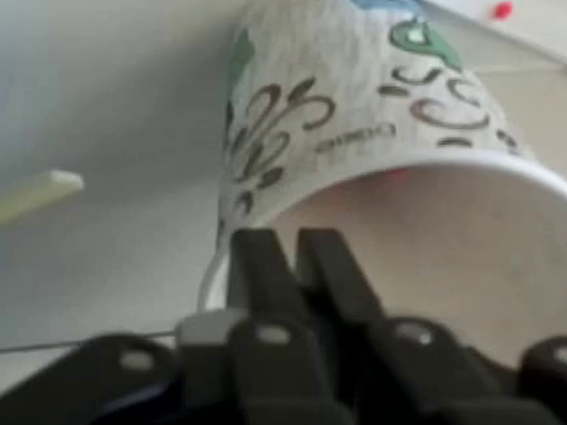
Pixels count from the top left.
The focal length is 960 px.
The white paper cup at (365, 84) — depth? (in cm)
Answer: 22.3 centimeters, roughly.
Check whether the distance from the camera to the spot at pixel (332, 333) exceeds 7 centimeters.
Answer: Yes.
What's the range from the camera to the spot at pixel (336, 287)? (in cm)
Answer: I'd estimate 14.8 centimeters.
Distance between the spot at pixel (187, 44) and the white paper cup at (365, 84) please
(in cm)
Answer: About 9.1 centimeters apart.
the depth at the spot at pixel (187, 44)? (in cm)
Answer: Looks like 29.8 centimeters.
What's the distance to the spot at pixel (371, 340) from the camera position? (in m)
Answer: Roughly 0.131 meters.
